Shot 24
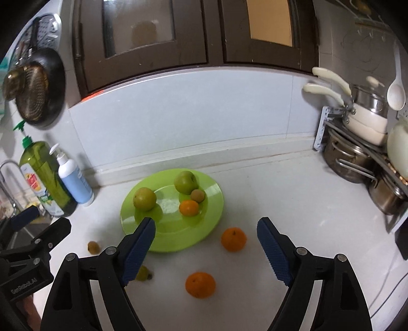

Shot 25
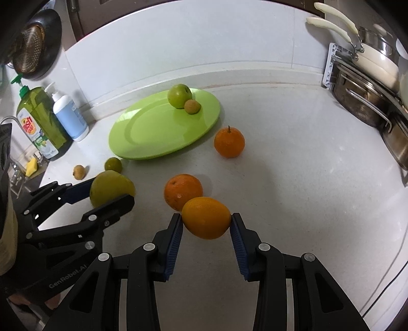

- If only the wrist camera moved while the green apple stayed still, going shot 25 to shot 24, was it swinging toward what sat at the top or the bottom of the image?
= the top
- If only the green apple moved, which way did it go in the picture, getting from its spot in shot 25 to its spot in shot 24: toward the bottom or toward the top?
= toward the bottom
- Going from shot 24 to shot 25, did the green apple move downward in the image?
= no
